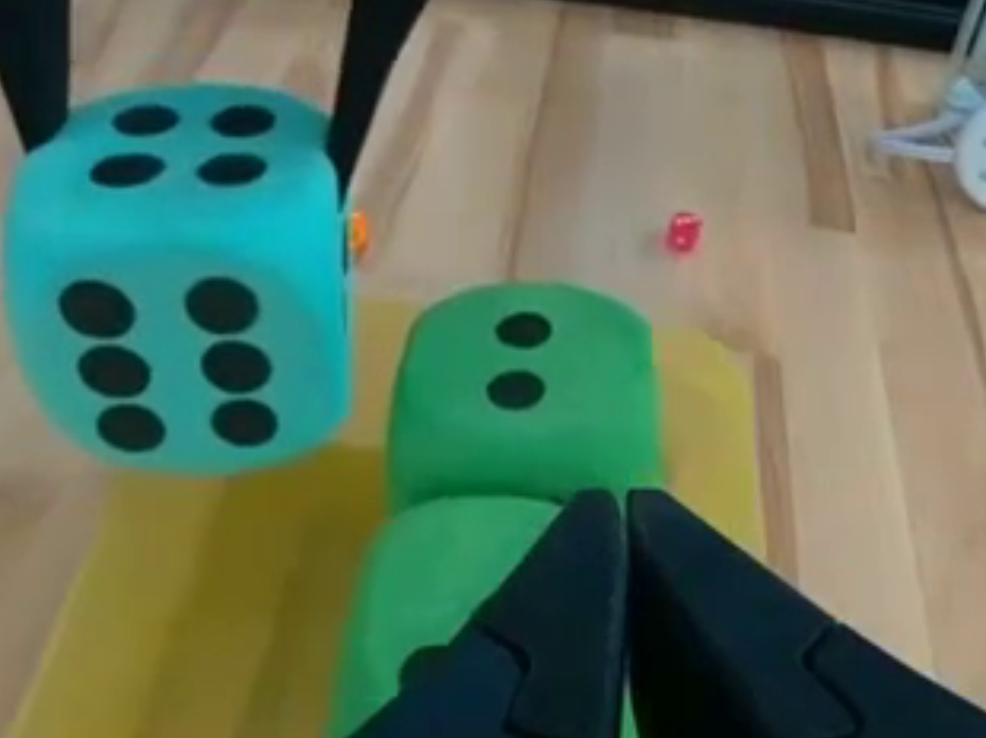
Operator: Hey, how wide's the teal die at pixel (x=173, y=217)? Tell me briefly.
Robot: Measured across, the teal die at pixel (x=173, y=217) comes to 3.0 inches.
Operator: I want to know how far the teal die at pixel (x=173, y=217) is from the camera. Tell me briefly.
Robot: The teal die at pixel (x=173, y=217) is at a depth of 9.3 inches.
